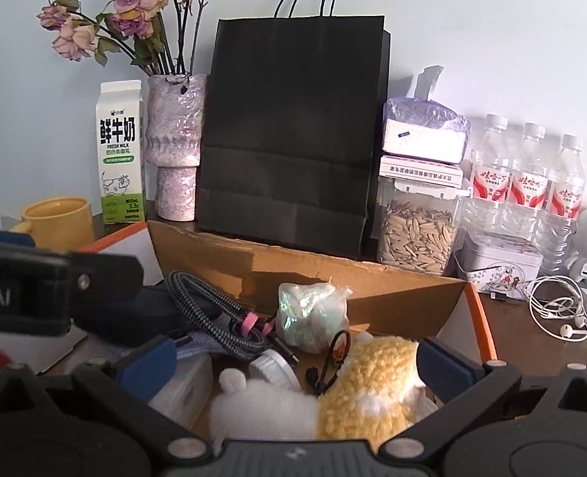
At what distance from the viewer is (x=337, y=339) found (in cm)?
27.6

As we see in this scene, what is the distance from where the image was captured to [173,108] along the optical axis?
0.521m

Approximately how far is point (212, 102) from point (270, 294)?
1.038ft

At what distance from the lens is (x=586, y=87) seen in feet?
1.323

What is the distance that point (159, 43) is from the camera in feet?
1.585

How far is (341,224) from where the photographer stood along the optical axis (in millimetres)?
491

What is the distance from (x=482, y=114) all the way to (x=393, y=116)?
0.612ft

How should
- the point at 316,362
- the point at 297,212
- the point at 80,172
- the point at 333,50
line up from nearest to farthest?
the point at 316,362 < the point at 333,50 < the point at 297,212 < the point at 80,172

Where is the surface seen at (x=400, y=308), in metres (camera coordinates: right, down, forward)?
(0.095, 0.062, 0.318)

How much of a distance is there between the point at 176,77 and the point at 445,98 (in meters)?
0.404

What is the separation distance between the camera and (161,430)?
5.8 centimetres

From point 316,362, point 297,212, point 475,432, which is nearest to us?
point 475,432

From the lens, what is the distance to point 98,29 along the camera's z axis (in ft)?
1.517

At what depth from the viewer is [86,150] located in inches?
30.66

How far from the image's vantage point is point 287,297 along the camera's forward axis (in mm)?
282

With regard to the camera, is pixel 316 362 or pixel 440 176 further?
pixel 440 176

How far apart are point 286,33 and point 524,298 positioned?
0.476 meters

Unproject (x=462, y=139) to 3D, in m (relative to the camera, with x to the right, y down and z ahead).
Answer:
(0.198, -0.118, 0.396)

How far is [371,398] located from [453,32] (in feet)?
1.718

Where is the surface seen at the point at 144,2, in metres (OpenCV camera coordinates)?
(-0.204, -0.325, 0.404)

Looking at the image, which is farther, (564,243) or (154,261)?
(564,243)

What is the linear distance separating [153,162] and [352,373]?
0.484 m

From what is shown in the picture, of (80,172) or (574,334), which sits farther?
(80,172)
